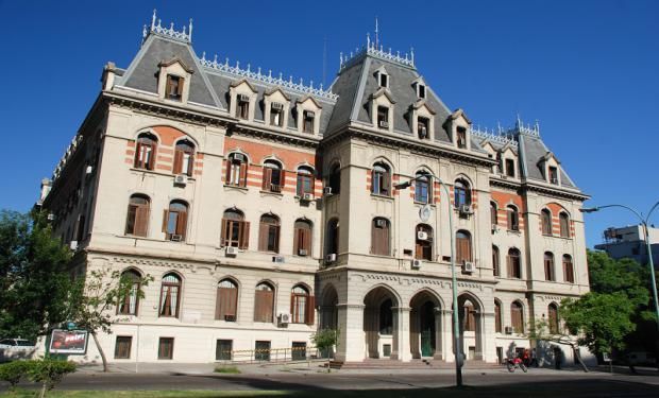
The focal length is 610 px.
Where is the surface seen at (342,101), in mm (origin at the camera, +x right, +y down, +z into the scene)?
(955, -7029, 44094)

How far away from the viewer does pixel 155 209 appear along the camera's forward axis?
35.2 metres

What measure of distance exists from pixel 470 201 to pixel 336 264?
1139cm

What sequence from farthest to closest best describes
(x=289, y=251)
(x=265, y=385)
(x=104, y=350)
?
(x=289, y=251) > (x=104, y=350) > (x=265, y=385)

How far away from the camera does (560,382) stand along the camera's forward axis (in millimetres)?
28609

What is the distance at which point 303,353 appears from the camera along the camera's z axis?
38.2 m

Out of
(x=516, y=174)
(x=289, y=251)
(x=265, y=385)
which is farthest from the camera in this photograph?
(x=516, y=174)

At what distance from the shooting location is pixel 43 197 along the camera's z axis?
6569 cm

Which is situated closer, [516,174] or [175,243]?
[175,243]

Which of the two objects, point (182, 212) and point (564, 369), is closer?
point (182, 212)

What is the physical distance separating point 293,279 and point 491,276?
532 inches

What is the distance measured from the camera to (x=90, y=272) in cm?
3167

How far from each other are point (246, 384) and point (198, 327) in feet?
41.8

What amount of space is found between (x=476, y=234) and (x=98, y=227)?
2451 centimetres

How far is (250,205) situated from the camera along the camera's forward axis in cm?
3900

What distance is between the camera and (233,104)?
39.4 metres

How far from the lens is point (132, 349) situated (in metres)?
32.9

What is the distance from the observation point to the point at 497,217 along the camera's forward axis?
4888 centimetres

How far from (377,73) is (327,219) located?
11.5 metres

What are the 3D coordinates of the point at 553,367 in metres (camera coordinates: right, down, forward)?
(16.66, 12.59, 45.69)

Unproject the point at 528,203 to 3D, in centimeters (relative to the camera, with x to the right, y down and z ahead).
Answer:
(1626, 35, 5006)

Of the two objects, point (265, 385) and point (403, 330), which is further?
point (403, 330)

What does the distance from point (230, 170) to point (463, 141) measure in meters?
16.9
